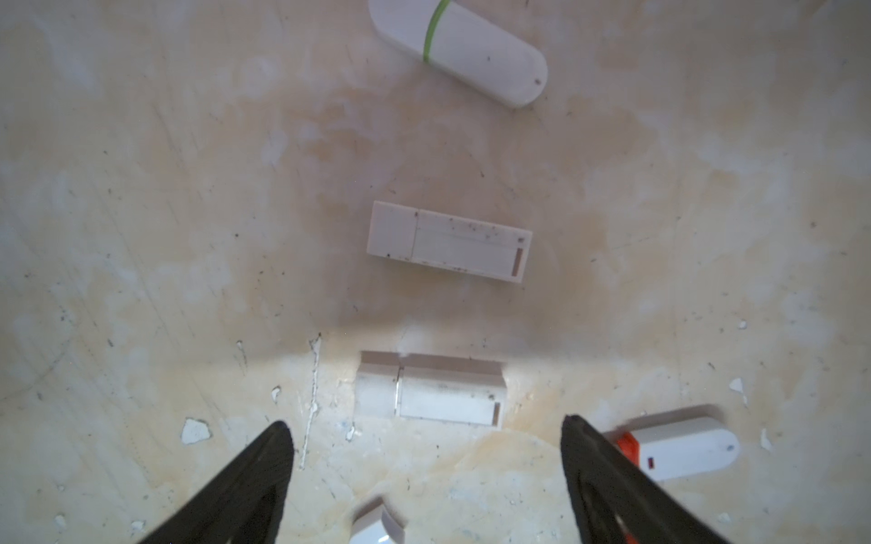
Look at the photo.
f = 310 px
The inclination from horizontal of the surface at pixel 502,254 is 6°.
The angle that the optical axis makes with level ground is 78°.
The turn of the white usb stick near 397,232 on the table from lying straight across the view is 11°.
